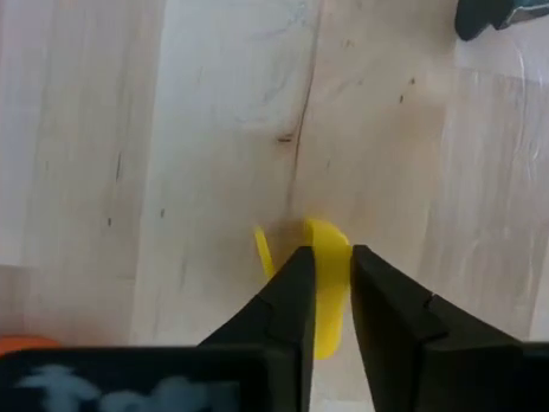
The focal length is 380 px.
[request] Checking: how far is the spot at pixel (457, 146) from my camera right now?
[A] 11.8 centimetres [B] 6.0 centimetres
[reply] A
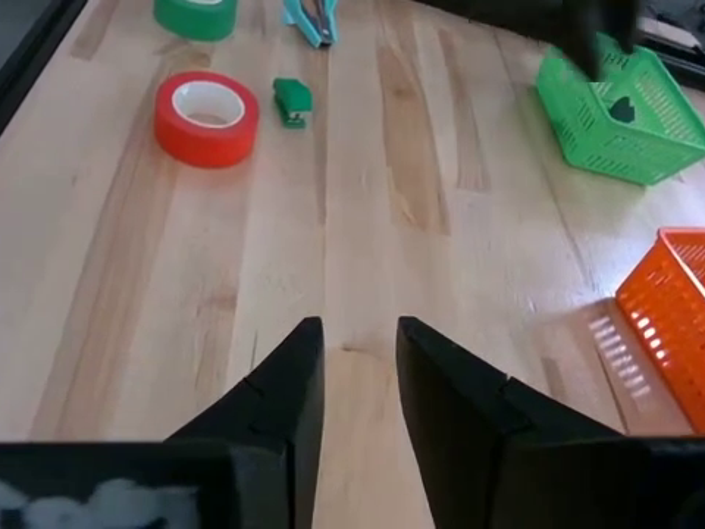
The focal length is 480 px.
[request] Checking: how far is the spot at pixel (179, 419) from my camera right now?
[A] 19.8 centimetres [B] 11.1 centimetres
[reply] A
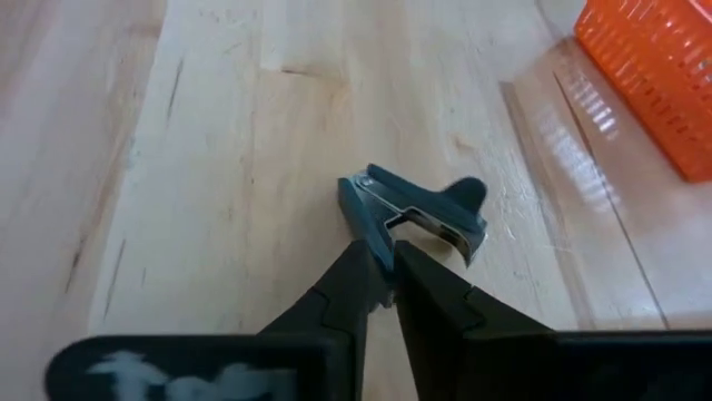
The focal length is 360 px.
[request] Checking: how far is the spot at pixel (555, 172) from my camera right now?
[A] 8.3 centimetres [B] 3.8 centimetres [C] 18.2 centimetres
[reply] C
